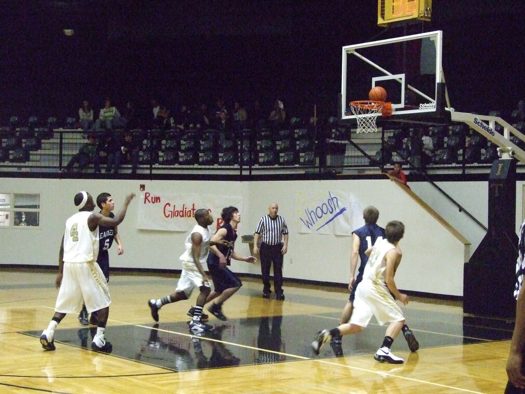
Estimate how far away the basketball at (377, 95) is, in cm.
1232.0
